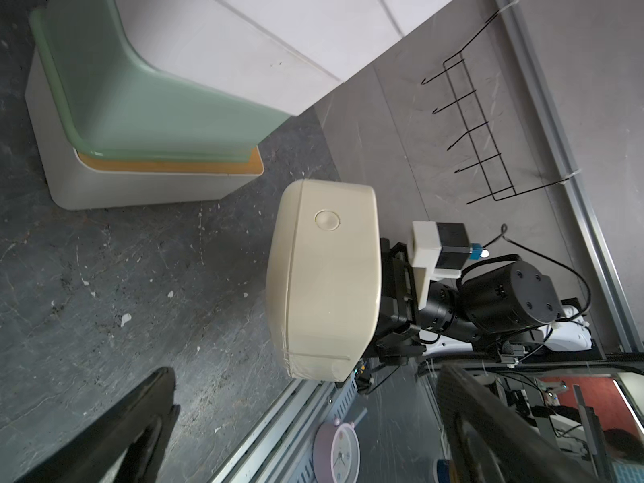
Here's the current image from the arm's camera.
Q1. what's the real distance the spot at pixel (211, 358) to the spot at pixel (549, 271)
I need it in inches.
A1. 29.2 in

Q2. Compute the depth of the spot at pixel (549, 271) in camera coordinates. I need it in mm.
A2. 659 mm

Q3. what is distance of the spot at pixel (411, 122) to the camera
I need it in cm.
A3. 72.4 cm

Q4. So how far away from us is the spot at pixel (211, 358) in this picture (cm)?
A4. 33.8 cm

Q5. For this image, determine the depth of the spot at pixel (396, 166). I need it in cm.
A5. 76.8 cm

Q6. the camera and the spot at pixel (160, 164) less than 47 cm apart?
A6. yes

